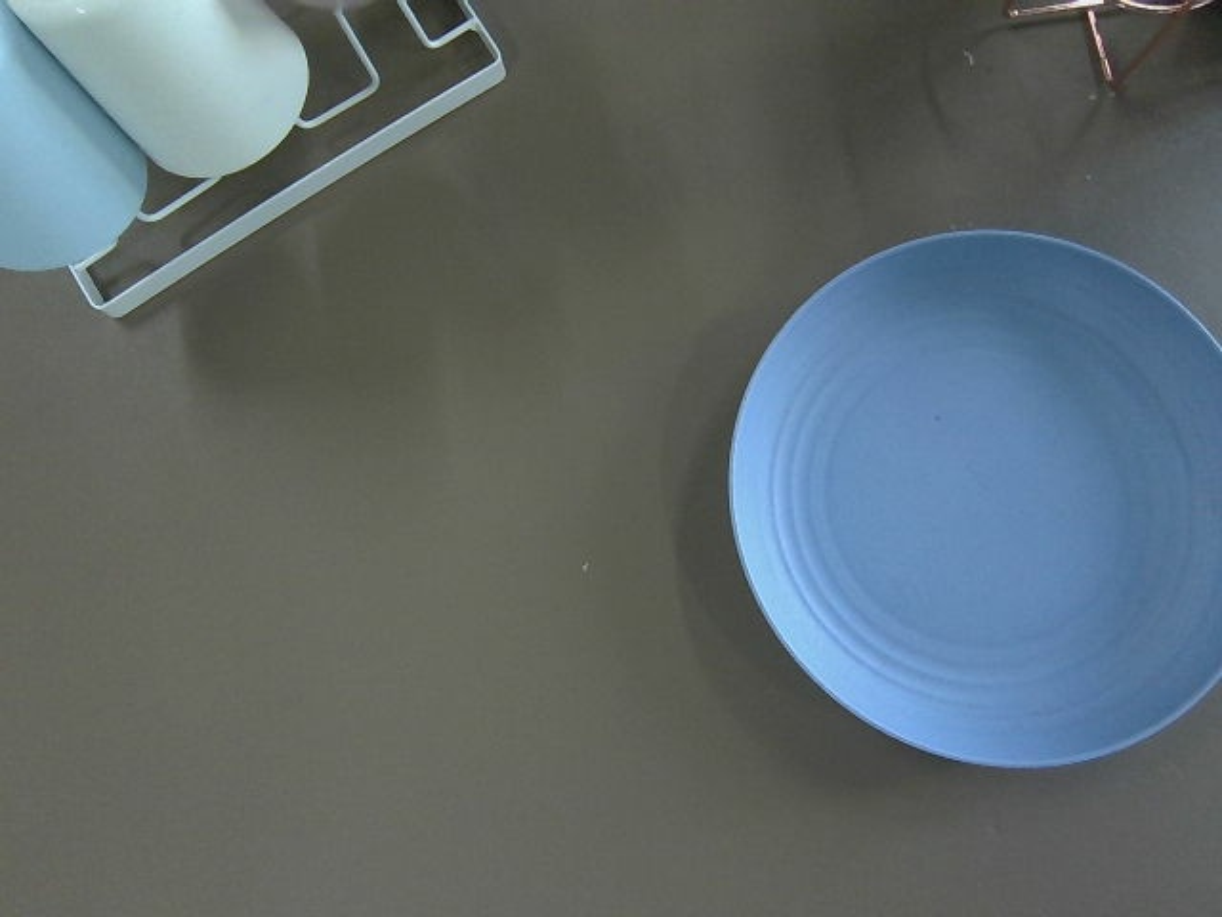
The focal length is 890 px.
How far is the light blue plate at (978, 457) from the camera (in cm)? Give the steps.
True size ≈ 22.5 cm
Edge pixels: (976, 232), (976, 761)
Size in pixels = 761 − 232 = 529 px
Distance = focal length × true size ÷ size in pixels = 890 × 22.5 ÷ 529 = 37.9 cm
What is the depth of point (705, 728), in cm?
38.7
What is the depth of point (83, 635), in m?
0.41
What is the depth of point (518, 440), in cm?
41.0
